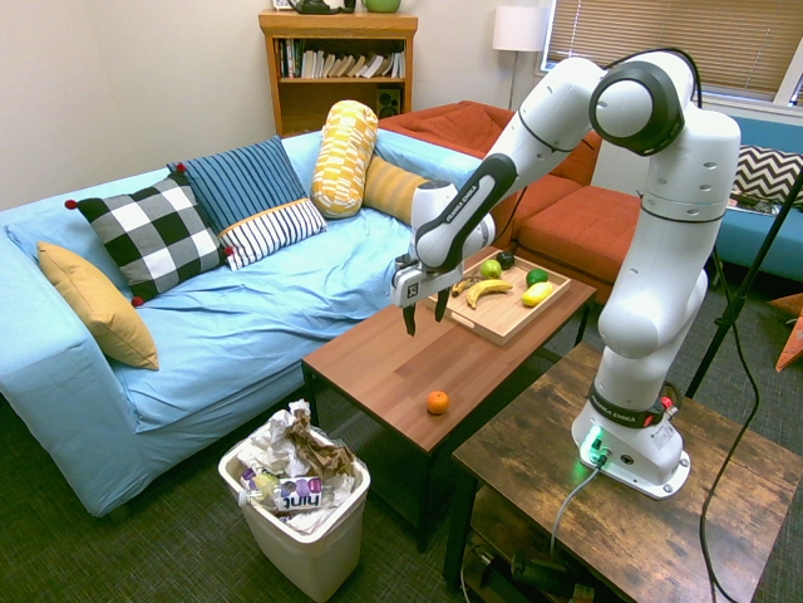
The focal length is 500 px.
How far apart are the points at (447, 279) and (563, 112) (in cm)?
48.1
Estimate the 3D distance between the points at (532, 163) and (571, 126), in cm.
7.8
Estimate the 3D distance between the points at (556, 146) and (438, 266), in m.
0.283
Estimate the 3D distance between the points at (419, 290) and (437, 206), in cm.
19.4
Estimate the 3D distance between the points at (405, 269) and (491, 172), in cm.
31.4
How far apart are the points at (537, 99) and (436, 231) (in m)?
0.267
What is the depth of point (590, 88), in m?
0.703
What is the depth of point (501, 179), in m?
0.791
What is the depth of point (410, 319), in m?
1.119
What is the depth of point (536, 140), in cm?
76.5
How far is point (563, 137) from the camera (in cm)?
75.2
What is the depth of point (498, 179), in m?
0.792
